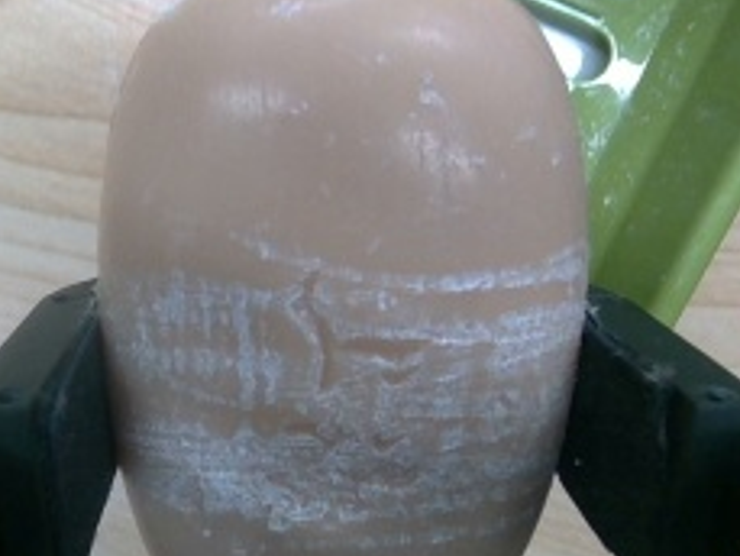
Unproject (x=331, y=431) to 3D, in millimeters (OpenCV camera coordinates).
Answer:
(-4, 16, 73)

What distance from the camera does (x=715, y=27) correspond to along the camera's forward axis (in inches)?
5.79

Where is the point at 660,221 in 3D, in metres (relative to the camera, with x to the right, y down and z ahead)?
(0.057, -0.011, 0.146)

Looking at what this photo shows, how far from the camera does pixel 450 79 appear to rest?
69 millimetres

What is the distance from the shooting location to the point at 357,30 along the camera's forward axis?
6.6 cm

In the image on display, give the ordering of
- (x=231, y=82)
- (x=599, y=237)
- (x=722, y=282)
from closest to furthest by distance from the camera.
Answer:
(x=231, y=82)
(x=599, y=237)
(x=722, y=282)

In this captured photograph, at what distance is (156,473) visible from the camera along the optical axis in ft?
0.26

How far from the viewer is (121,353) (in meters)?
0.08

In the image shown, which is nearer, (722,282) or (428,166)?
(428,166)

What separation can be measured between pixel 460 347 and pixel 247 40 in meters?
0.04

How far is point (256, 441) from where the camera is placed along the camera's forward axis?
0.07 meters

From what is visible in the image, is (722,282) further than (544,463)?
Yes

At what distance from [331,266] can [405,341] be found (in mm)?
11

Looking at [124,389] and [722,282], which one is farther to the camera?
[722,282]

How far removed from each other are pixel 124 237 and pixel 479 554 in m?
0.05

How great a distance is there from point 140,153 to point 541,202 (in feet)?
0.14

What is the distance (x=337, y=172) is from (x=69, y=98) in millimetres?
109

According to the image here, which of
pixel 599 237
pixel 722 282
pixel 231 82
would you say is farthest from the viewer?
pixel 722 282

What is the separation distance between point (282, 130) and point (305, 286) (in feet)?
0.05

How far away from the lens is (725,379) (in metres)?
0.08

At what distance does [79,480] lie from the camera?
0.07m

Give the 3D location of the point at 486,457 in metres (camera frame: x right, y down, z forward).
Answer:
(0.012, 0.020, 0.078)

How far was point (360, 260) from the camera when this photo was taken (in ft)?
0.23
